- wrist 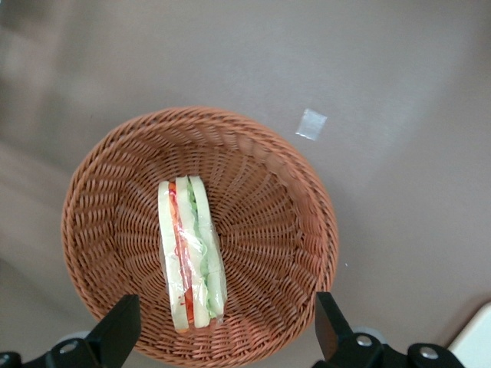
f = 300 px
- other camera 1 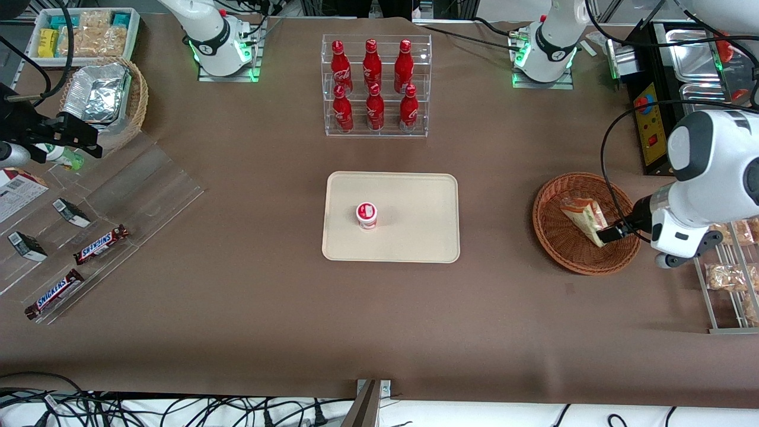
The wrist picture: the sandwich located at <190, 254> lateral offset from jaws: 4.0 cm to the left
